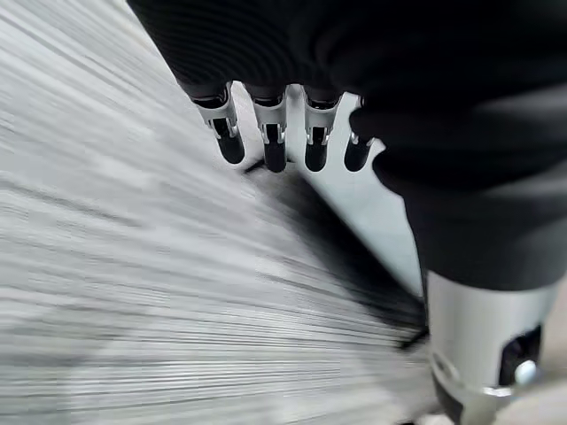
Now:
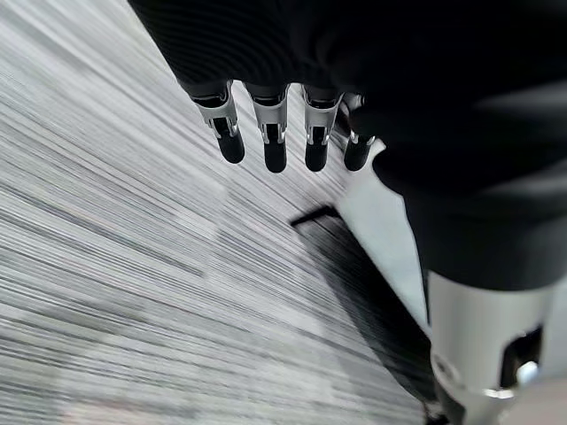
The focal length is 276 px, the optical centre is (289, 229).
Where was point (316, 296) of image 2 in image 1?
[279, 242]
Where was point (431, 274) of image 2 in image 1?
on the gripper
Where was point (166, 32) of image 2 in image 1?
on the gripper
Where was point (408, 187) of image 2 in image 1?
on the gripper
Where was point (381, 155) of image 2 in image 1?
on the gripper
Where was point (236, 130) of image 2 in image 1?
on the gripper
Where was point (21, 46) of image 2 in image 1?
out of view
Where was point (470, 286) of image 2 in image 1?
on the gripper
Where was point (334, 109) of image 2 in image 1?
on the gripper
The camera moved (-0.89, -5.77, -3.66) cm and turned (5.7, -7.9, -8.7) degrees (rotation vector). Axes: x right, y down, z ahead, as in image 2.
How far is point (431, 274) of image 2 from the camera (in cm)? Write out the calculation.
In image 1: it moves with the camera, so can't triangulate
Depth by eye: about 7.4 cm
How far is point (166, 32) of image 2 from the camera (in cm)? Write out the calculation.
In image 1: it moves with the camera, so can't triangulate
Depth by eye: about 7.4 cm
